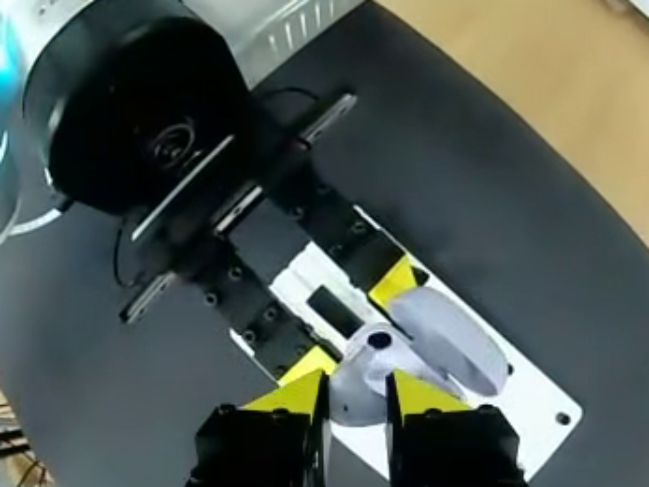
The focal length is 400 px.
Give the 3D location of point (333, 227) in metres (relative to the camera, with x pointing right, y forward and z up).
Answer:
(0.003, 0.148, 0.006)

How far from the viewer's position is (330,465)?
0.311 m

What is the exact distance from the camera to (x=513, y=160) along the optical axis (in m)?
0.347

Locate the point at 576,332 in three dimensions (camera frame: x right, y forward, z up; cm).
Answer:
(23.2, 30.8, -8.6)

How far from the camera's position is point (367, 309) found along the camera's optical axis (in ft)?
1.077

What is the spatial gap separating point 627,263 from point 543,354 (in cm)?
13.4

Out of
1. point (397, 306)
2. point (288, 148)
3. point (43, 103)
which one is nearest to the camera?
point (43, 103)

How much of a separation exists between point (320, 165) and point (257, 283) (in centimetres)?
23.6

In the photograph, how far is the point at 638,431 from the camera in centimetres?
27.7

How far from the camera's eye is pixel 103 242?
1.220ft

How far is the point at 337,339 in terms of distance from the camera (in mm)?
326

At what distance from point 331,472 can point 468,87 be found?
1.303 ft

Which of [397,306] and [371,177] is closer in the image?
[397,306]

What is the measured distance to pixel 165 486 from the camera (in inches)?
12.55

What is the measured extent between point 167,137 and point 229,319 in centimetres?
6.9

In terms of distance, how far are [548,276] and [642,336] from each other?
5.21 inches

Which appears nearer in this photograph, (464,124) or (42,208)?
(464,124)

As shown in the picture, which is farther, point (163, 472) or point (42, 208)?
point (42, 208)

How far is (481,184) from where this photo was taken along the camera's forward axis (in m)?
0.346

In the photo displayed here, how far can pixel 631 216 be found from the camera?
1035 mm

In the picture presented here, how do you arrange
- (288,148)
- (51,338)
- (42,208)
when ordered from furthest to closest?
(42,208) > (51,338) > (288,148)

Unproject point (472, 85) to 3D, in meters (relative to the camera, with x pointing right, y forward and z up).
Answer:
(0.150, 0.368, 0.165)
